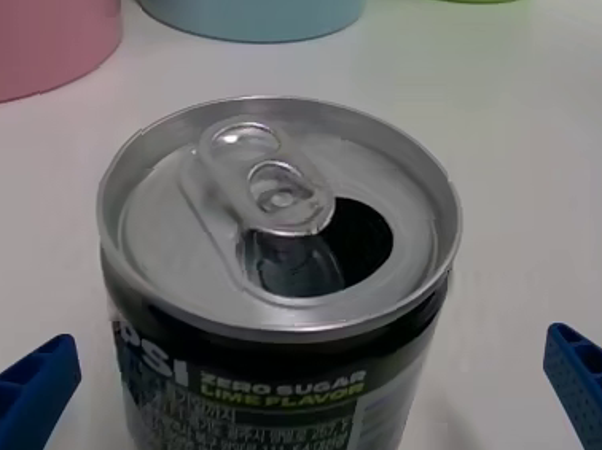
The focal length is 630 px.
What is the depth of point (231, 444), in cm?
8.6
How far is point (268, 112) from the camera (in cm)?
10.9
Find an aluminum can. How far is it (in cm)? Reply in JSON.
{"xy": [277, 361], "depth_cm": 7.5}
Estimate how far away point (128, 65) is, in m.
0.329
